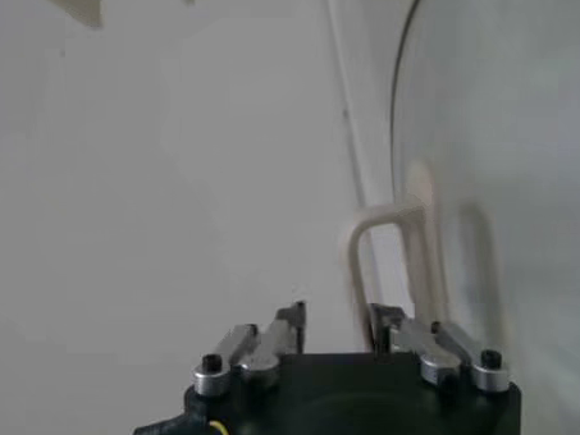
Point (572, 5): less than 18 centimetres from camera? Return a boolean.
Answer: true
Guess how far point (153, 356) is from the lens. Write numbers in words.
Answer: fifty-four centimetres
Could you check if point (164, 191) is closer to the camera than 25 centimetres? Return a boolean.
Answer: false
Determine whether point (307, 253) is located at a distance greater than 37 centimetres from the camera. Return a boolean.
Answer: true
